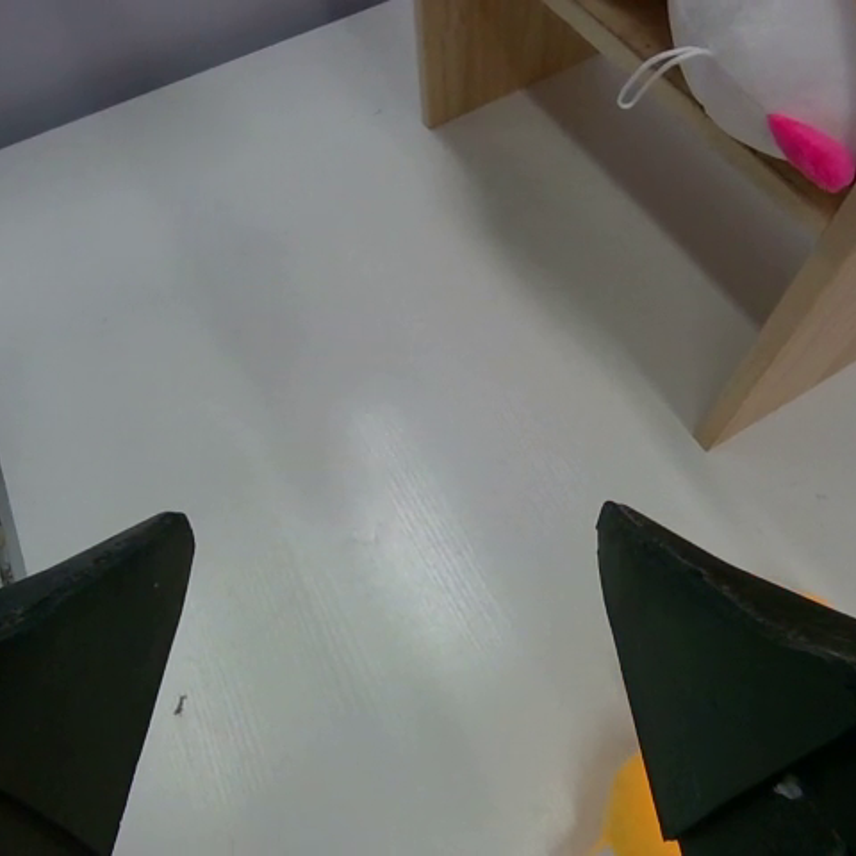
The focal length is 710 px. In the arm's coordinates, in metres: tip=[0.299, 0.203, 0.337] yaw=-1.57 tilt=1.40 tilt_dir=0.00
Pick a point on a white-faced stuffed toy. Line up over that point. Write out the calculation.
White-faced stuffed toy: pixel (803, 79)
Where the gripper would land: (430, 727)
Offset right in the picture: about 0.153 m
Offset up in the picture: about 0.190 m
Picture right, in the arm's axes = (cos(yaw), sin(yaw)) = (cos(-1.57), sin(-1.57)) = (0.001, -1.000)
Picture up, in the arm's axes = (-sin(yaw), cos(yaw)) = (1.000, 0.001)
Move = offset right * picture right + offset up * picture up = 0.153 * (0.001, -1.000) + 0.190 * (1.000, 0.001) = (0.190, -0.153) m
Target = tip + move = (0.299, 0.203) + (0.190, -0.153) = (0.489, 0.050) m
Length of the move = sqrt(0.190^2 + (-0.153)^2) = 0.244 m
Already lined up (within 0.02 m)? 0.244 >= 0.02, so no
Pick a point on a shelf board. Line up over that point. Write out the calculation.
Shelf board: pixel (630, 31)
Where the gripper would land: (430, 727)
Offset right in the picture: about 0.115 m
Offset up in the picture: about 0.301 m
Picture right, in the arm's axes = (cos(yaw), sin(yaw)) = (cos(-1.57), sin(-1.57)) = (0.001, -1.000)
Picture up, in the arm's axes = (-sin(yaw), cos(yaw)) = (1.000, 0.001)
Move = offset right * picture right + offset up * picture up = 0.115 * (0.001, -1.000) + 0.301 * (1.000, 0.001) = (0.301, -0.115) m
Target = tip + move = (0.299, 0.203) + (0.301, -0.115) = (0.600, 0.088) m
Length of the move = sqrt(0.301^2 + (-0.115)^2) = 0.322 m
Already lined up (within 0.02 m)? 0.322 >= 0.02, so no
